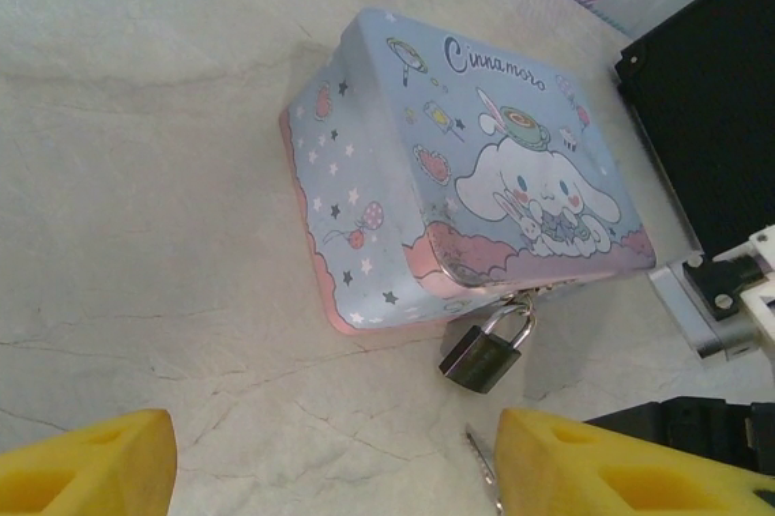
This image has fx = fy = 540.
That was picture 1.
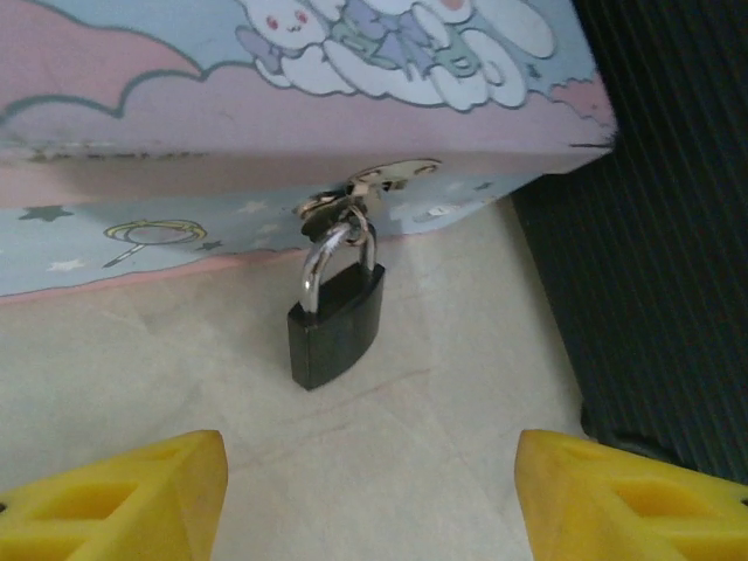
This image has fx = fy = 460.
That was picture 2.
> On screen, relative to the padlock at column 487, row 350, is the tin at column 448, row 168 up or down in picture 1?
up
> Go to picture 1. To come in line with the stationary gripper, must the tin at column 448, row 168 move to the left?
Yep.
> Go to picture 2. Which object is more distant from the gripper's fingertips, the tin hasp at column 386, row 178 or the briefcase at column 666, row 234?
briefcase
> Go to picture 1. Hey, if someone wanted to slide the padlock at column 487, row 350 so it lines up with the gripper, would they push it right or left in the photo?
left
